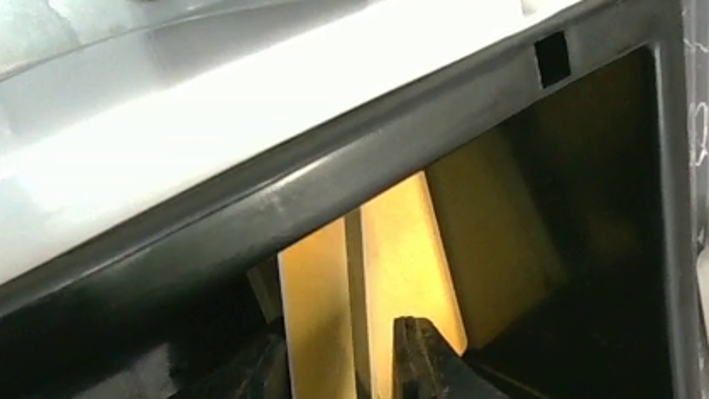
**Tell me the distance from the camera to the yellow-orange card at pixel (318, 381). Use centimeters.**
Roughly 15.0 centimetres.

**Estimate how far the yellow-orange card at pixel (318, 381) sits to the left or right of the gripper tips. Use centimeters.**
It's 0.6 centimetres to the left.

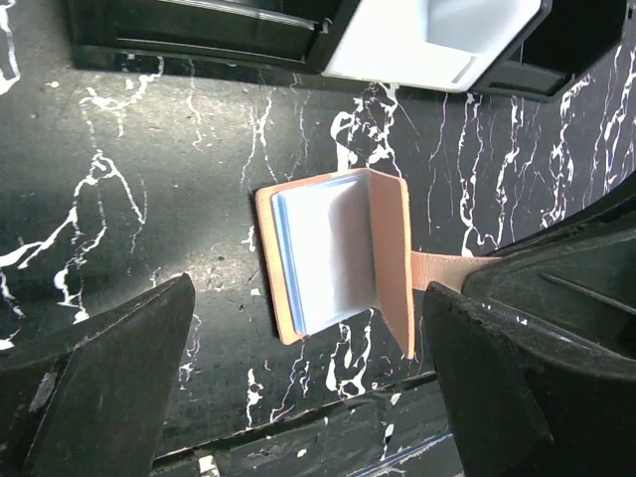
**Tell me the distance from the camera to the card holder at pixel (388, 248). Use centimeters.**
Roughly 23.9 centimetres.

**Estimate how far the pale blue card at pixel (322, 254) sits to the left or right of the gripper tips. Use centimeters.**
It's 0.9 centimetres to the right.

